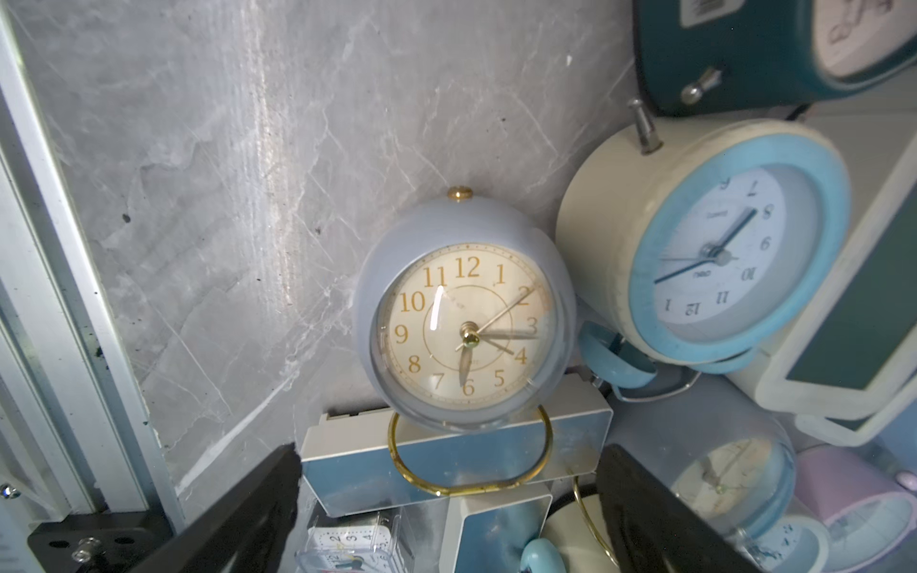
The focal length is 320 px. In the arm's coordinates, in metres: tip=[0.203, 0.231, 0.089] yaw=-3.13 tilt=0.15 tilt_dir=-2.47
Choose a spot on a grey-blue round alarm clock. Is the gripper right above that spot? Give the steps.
Grey-blue round alarm clock: at (466, 328)
Where the gripper would land: (441, 382)
Error right in the picture ≈ 0.009 m
Error up in the picture ≈ 0.023 m
Picture right, in the arm's axes = (cos(yaw), sin(yaw)) = (cos(-3.13), sin(-3.13)) = (-1.000, -0.012)
Picture up, in the arm's axes = (-sin(yaw), cos(yaw)) = (0.012, -1.000)
Move = error right × picture right + error up × picture up = 0.009 × (-1.000, -0.012) + 0.023 × (0.012, -1.000) = (-0.009, -0.023) m
New position = tip + move = (0.203, 0.231) + (-0.009, -0.023) = (0.194, 0.208) m
Length of the move = √((-0.009)² + (-0.023)²) = 0.025 m
Lined up (within 0.02 m)? 0.025 ≥ 0.02, so no
